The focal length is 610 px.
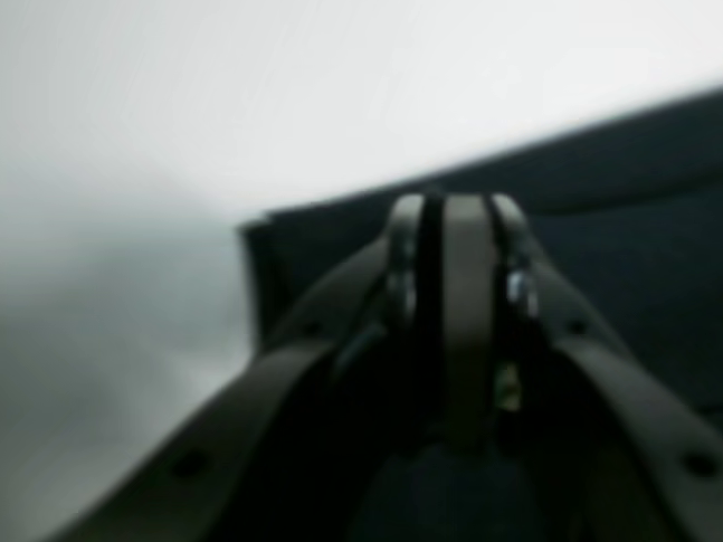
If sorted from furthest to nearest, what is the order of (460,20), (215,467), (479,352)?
(460,20), (479,352), (215,467)

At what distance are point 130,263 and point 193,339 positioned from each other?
0.119ft

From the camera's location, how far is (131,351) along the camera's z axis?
0.742ft

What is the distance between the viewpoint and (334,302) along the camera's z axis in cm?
9.4

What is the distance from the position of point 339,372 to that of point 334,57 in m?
0.163

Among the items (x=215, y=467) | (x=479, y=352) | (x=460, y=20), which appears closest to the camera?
(x=215, y=467)

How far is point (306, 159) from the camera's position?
217 mm

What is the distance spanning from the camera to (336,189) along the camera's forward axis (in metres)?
0.213

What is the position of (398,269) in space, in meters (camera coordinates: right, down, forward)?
(0.006, 0.000, 0.099)

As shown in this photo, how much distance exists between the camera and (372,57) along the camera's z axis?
0.215m

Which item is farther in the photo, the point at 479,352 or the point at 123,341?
the point at 123,341

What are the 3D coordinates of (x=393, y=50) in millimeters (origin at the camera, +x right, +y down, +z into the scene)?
(12, -78, 213)

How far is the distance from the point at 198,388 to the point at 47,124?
11.3cm

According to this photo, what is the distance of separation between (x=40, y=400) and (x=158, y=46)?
0.133 meters

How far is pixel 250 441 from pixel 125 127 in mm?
192

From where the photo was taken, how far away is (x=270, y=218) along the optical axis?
0.218 metres

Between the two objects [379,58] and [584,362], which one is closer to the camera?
[584,362]

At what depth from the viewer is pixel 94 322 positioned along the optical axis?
0.230 meters

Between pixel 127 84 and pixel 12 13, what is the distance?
5.6 cm

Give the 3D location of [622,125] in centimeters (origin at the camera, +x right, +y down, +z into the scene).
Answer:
(8.6, -4.8, 18.8)

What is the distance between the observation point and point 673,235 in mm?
177

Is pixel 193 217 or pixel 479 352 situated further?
pixel 193 217

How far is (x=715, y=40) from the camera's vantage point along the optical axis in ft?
0.619
